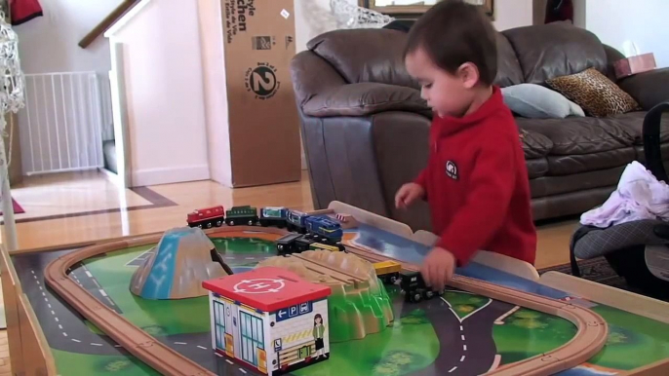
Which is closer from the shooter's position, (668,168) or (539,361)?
(539,361)

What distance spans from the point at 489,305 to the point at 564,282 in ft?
0.40

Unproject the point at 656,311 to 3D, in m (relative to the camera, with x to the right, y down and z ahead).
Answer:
(0.41, 0.16, 0.91)

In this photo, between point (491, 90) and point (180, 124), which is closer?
point (491, 90)

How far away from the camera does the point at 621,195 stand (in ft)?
6.68

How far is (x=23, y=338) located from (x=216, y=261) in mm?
306

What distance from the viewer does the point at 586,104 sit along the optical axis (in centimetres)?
330

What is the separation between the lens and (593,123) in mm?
2988

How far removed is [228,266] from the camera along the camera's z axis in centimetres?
118

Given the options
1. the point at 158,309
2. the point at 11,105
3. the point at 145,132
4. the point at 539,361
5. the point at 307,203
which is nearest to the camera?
the point at 539,361

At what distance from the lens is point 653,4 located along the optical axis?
190 inches

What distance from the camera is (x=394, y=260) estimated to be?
3.87 ft

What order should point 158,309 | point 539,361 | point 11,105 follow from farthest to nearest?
point 11,105 → point 158,309 → point 539,361

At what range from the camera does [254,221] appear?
148 cm

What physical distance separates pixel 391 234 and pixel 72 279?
1.91 ft

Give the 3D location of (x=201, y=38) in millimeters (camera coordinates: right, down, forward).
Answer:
(-764, -859, 4148)

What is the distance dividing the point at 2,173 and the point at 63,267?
100 cm

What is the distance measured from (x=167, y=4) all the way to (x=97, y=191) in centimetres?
111

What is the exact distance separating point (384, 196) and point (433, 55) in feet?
4.31

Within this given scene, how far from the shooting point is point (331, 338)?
874 mm

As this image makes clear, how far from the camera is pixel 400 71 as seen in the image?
3.04 m

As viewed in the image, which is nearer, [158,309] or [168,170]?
[158,309]

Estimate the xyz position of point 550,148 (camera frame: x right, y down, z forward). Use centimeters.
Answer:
(82, -15, 275)
